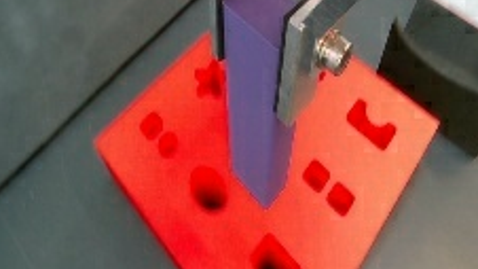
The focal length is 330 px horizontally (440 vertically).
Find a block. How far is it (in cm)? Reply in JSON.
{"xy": [218, 242], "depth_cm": 26.1}
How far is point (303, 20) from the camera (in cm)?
11.6
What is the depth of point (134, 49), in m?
0.414
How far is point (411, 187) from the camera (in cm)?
32.7
